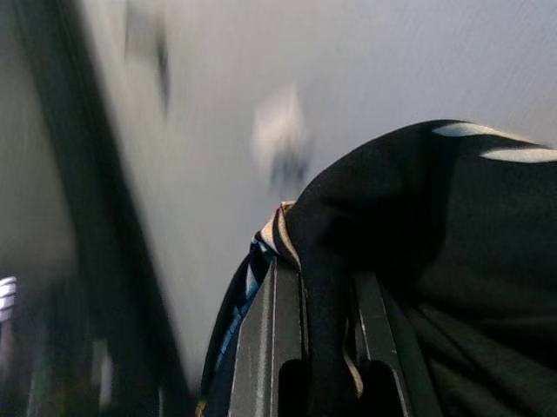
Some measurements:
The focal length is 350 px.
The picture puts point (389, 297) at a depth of 8.0 centimeters.
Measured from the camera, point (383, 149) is 9.9 centimeters away.
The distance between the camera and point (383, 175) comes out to 9.3 centimeters.
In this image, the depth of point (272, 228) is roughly 9.7 centimeters.
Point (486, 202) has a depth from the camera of 9.4 centimeters.
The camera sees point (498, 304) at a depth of 9.0 centimeters.
